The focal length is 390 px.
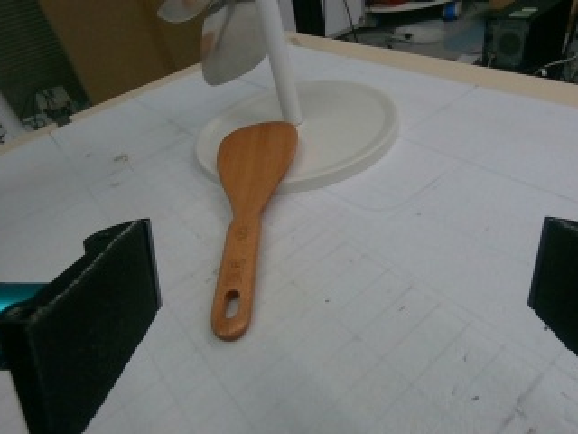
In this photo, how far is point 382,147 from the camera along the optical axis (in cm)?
34.4

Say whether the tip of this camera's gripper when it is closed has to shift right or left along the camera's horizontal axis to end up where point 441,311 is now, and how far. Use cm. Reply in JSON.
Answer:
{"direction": "right", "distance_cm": 7.4}

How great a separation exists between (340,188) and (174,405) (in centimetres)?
19.7

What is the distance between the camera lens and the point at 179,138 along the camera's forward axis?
0.454m

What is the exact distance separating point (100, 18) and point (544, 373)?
195.6cm

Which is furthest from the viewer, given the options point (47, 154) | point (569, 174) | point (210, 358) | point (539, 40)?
point (539, 40)

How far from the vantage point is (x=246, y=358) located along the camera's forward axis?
8.69 inches

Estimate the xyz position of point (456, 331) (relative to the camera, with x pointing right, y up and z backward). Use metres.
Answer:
(0.090, -0.062, -0.207)

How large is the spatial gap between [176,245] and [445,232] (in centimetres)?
20.0

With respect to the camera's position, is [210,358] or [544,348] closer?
[544,348]

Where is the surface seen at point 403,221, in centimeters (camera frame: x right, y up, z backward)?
(8.3, -0.3, -28.0)

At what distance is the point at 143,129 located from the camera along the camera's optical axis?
1.623 ft

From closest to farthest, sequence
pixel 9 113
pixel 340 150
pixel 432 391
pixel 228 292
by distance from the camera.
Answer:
1. pixel 432 391
2. pixel 228 292
3. pixel 340 150
4. pixel 9 113

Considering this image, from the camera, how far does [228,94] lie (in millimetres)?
530

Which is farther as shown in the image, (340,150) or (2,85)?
(2,85)

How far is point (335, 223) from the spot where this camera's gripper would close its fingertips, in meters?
0.181

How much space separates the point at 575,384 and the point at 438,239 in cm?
11.0

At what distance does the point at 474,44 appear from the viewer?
218.8 cm

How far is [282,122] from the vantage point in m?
0.377

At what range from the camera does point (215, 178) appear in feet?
1.181

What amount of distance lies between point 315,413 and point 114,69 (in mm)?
1926

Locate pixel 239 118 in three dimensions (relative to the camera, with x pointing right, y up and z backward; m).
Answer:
(-0.055, 0.110, -0.442)

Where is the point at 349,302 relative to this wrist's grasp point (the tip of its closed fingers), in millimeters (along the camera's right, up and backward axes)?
(24, -45, -124)

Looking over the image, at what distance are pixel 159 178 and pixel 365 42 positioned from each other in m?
2.499

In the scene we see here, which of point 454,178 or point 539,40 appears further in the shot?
point 539,40

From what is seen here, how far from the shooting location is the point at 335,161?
33.6cm

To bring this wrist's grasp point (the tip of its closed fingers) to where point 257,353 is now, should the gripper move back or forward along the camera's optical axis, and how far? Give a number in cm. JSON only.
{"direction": "forward", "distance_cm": 11.0}
